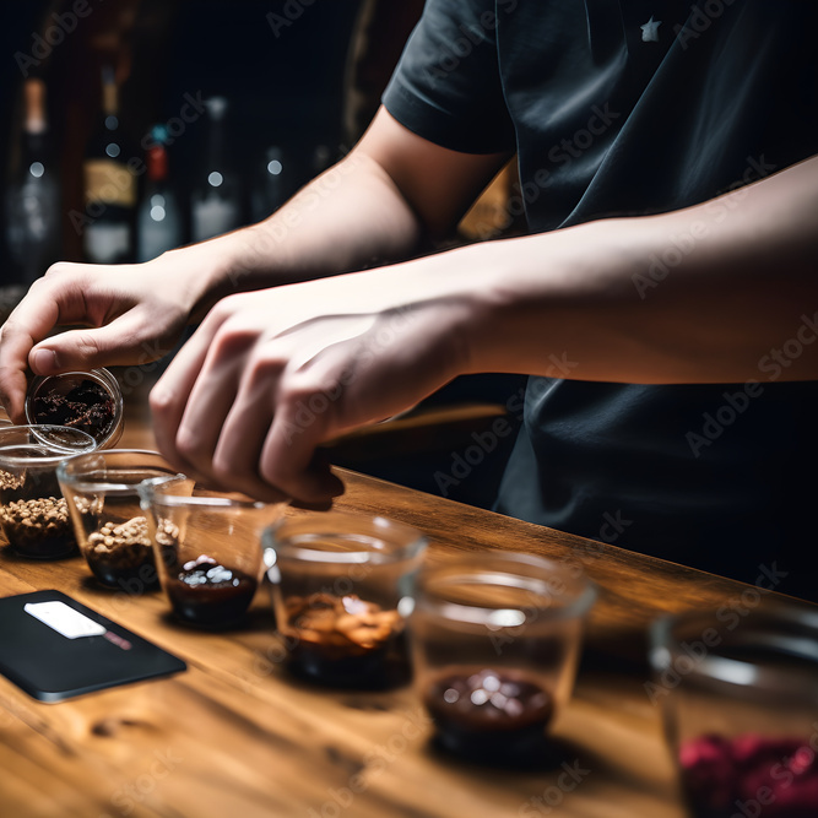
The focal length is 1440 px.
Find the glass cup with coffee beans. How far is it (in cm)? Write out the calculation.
Position in the image: (32, 486)
Edge pixels: (26, 426), (38, 558)
Apparent span = sqrt((38 - 26)^2 + (558 - 426)^2) = 133 px
Actual span: about 8.2 cm
Depth = focal length * actual span / apparent span = 1440 * 8.2 / 133 = 88.8 cm
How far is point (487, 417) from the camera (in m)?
1.332
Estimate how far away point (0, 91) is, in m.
1.980
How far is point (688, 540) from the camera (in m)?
0.959
